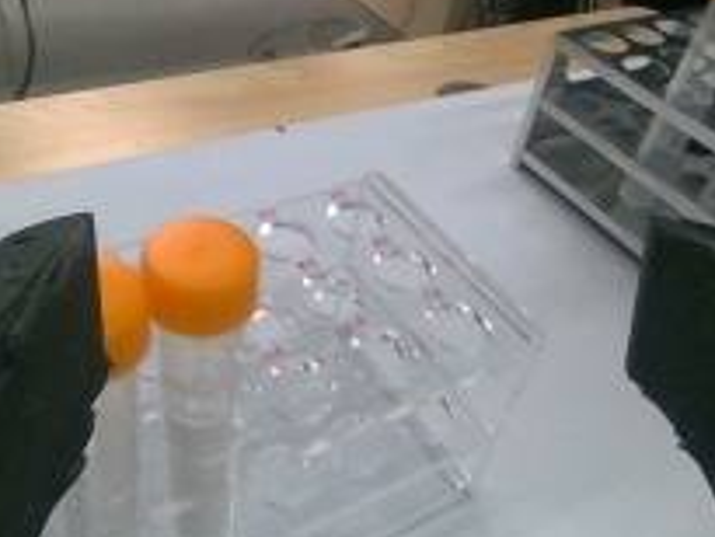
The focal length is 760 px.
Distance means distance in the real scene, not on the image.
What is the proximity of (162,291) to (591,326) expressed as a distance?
0.745ft

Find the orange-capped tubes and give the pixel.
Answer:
(197, 357)

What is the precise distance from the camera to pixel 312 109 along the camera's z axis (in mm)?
446

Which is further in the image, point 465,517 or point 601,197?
point 601,197

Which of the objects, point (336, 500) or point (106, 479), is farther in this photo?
point (336, 500)

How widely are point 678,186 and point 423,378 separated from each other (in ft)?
0.602

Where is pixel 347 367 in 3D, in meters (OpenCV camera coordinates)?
(-0.003, 0.024, 0.186)

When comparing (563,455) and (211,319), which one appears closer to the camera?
(211,319)

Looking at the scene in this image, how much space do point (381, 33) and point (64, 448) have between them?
82.33 inches

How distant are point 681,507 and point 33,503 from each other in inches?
9.21

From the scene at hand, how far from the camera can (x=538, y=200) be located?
0.374 m

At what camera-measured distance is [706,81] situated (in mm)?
302

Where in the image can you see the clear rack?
(388,357)

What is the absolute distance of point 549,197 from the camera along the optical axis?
376mm

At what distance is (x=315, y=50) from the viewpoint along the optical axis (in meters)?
1.934

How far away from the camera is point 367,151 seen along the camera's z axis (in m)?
0.384

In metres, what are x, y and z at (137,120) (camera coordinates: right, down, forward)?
(-0.123, -0.083, 0.412)

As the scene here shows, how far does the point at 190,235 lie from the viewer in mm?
132

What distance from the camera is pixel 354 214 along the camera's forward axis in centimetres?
22.9
